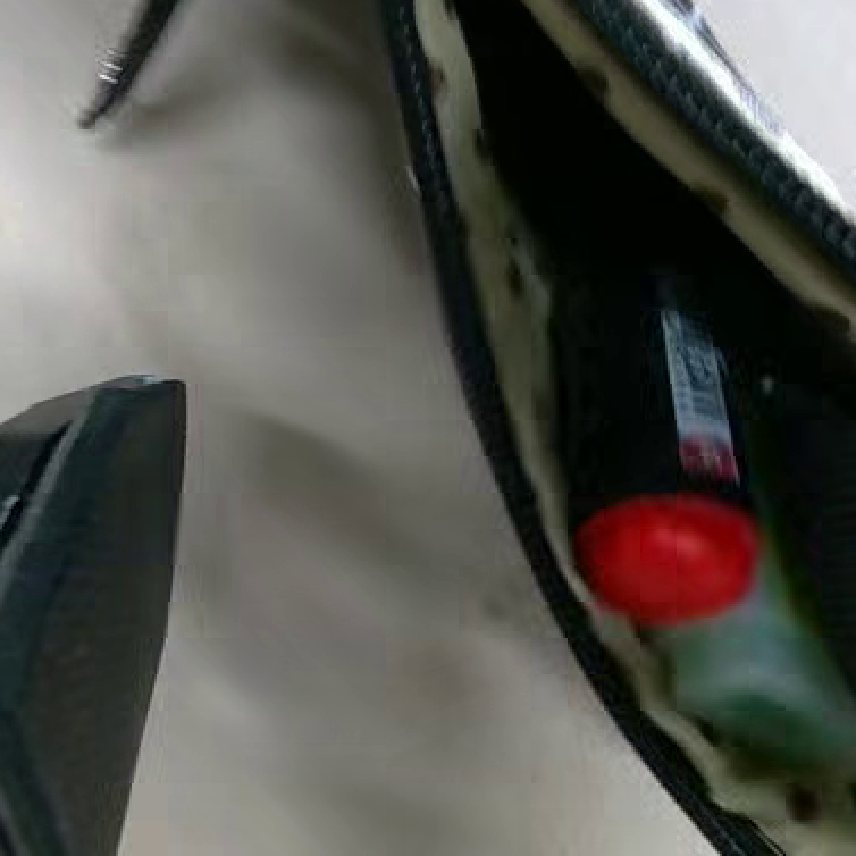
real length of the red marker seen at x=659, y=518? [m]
0.035 m

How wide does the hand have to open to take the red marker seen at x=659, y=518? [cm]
1.7 cm

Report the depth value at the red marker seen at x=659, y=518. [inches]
3.3 in

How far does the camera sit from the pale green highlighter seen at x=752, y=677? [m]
0.087 m

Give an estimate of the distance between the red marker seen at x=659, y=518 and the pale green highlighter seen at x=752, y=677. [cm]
2.0 cm

